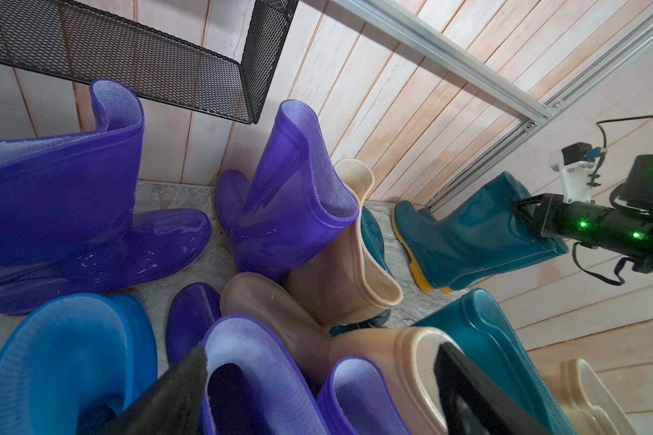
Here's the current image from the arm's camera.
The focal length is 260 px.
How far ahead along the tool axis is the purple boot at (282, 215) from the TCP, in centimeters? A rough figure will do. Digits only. 19
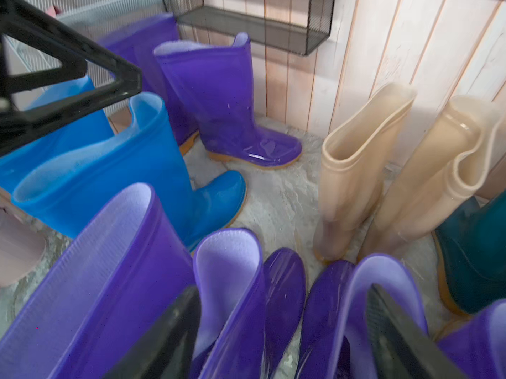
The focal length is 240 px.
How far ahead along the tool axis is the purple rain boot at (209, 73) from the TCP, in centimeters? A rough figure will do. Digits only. 37
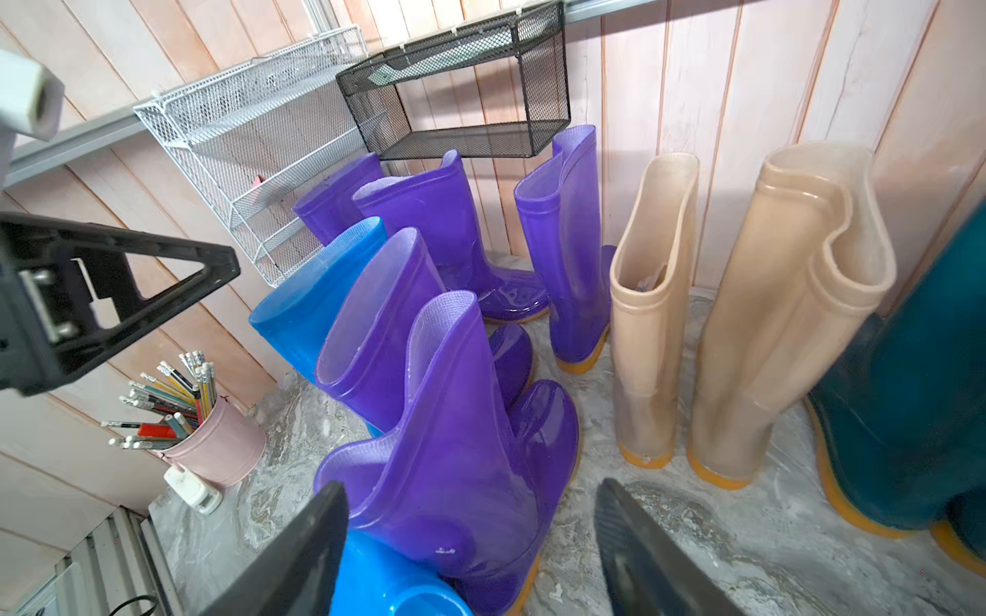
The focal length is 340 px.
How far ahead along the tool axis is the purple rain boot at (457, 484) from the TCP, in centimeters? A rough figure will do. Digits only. 8
